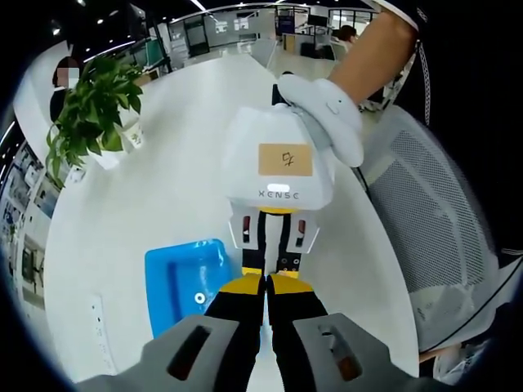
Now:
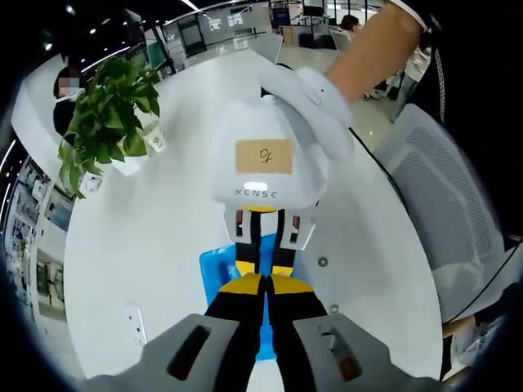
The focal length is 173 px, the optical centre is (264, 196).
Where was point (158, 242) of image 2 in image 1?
[122, 236]
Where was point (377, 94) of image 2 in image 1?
[373, 106]
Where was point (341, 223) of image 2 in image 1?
hidden
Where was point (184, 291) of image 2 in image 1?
[137, 288]
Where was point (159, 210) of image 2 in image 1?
[127, 206]
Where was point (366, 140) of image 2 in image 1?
hidden
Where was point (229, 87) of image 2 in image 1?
[215, 89]
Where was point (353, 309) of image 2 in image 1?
hidden
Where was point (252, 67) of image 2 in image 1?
[244, 70]
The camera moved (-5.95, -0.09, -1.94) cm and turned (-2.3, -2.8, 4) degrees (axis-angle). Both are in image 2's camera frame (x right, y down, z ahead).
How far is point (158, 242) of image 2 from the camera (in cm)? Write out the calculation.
Same point in image 1: (122, 236)
Lens distortion: too large to triangulate
Estimated depth ≈ 30.1 cm
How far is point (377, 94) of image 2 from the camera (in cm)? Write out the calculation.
Same point in image 1: (373, 106)
Lens distortion: too large to triangulate
Estimated depth ≈ 166.7 cm
